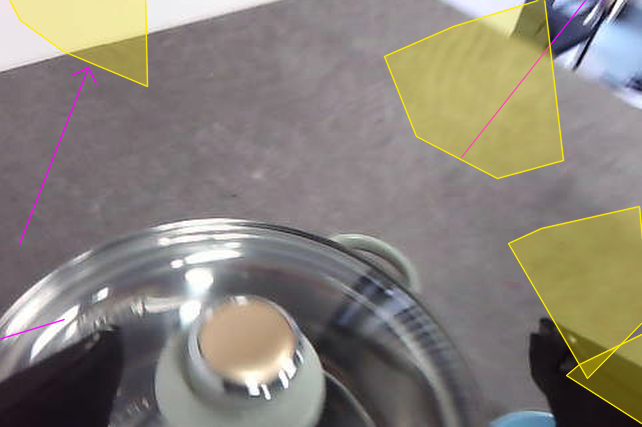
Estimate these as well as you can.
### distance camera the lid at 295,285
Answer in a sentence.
I'd estimate 0.366 m.

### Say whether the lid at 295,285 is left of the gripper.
yes

